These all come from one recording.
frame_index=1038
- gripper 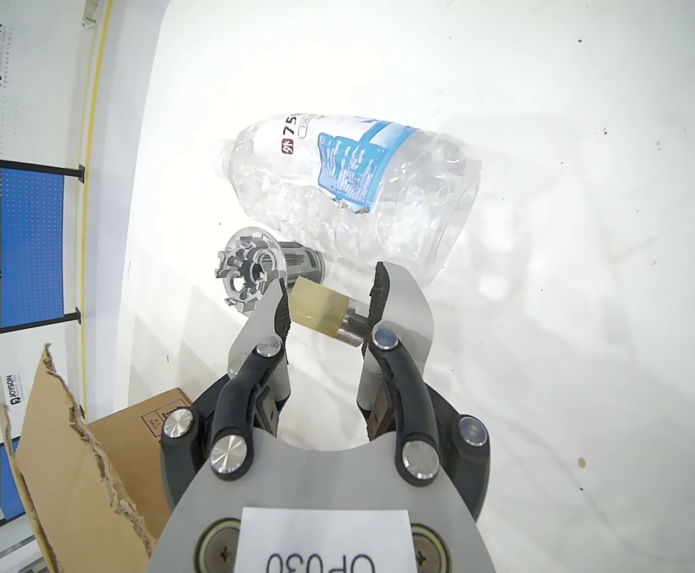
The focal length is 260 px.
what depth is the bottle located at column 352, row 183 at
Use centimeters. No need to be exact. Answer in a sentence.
The distance from the camera to the bottle located at column 352, row 183 comes out to 12 centimeters.

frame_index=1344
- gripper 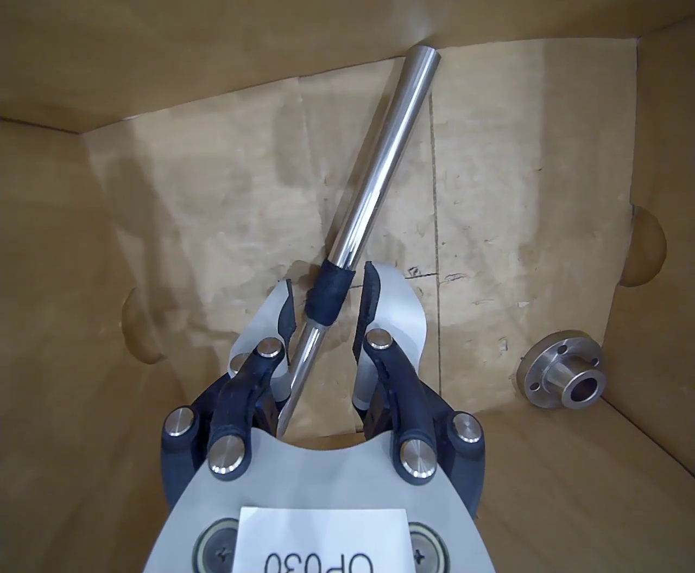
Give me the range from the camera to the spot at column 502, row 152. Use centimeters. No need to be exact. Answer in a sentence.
In camera coordinates, the spot at column 502, row 152 has a depth of 13 centimeters.

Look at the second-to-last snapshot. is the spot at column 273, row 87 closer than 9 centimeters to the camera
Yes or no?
No

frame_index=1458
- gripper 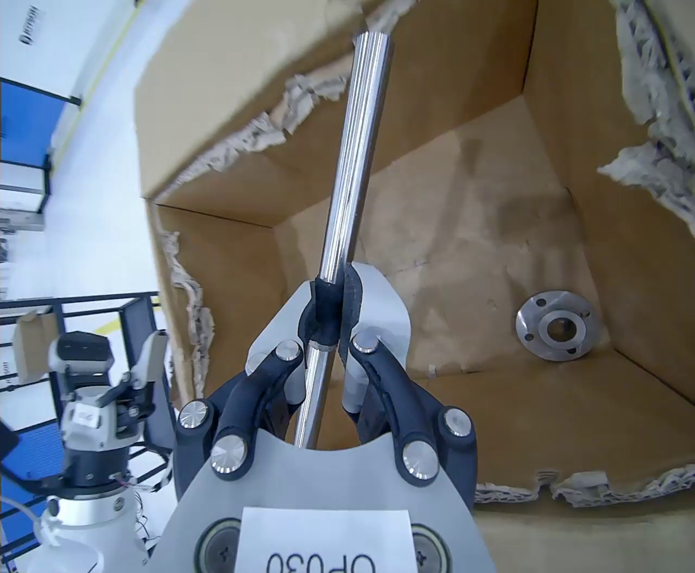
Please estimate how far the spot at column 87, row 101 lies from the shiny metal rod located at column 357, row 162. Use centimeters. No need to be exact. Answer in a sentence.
The 3D distance between the spot at column 87, row 101 and the shiny metal rod located at column 357, row 162 comes to 368 centimeters.

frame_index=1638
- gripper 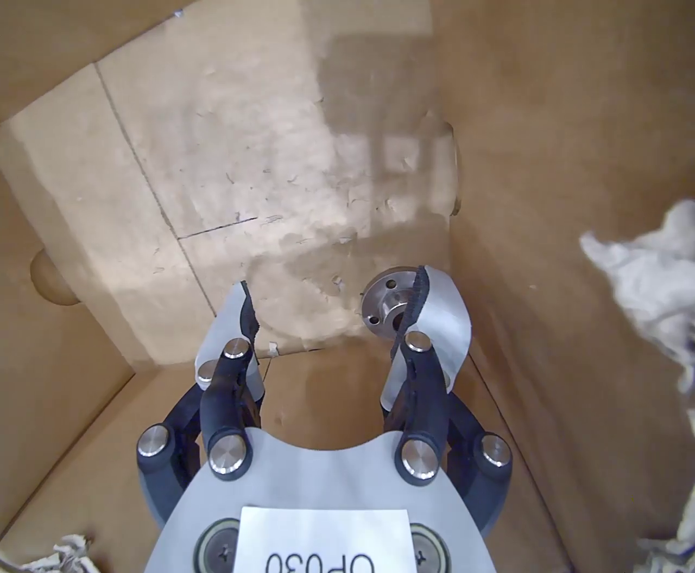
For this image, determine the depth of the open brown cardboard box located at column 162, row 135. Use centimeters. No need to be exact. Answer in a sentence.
Looking through the camera, the open brown cardboard box located at column 162, row 135 is about 15 centimeters away.

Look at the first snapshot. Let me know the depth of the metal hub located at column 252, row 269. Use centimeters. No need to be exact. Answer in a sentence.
By my estimate, the metal hub located at column 252, row 269 is 16 centimeters from the camera.

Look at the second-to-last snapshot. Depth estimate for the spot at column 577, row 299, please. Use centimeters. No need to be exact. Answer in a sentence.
The spot at column 577, row 299 appears at a camera distance of 19 centimeters.

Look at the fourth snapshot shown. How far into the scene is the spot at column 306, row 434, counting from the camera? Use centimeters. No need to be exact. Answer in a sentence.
The distance between the lens and the spot at column 306, row 434 is 15 centimeters.

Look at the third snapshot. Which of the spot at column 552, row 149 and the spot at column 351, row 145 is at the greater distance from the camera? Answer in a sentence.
As for the spot at column 552, row 149 and the spot at column 351, row 145, the farther away is the spot at column 552, row 149.

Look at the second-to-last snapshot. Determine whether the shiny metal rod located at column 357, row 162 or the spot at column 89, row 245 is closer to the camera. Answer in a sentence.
Between the shiny metal rod located at column 357, row 162 and the spot at column 89, row 245, the lens is nearest to the shiny metal rod located at column 357, row 162.

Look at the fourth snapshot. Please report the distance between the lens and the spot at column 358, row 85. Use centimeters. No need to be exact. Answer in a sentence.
In camera coordinates, the spot at column 358, row 85 has a depth of 13 centimeters.

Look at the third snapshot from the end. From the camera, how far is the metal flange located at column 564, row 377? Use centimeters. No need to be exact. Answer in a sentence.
From the lens, the metal flange located at column 564, row 377 is about 14 centimeters away.

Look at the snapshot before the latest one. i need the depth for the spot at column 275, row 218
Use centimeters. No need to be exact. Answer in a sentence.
The z-distance from the camera to the spot at column 275, row 218 is 32 centimeters.

